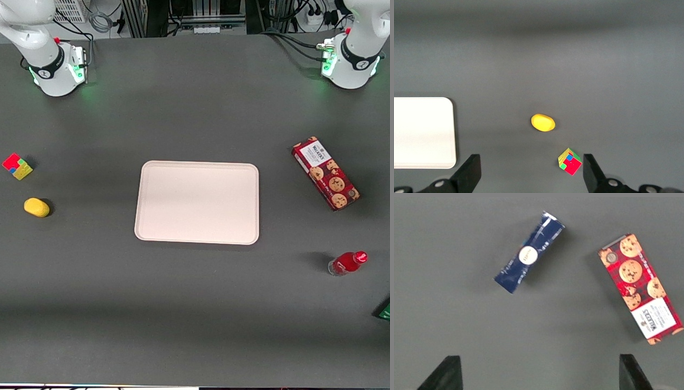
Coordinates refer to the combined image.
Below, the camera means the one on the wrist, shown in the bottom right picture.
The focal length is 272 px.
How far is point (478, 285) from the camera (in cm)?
59.7
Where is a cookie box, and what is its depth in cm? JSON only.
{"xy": [641, 287], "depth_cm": 52.1}
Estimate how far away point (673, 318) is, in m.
0.529
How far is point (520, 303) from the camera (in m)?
0.609
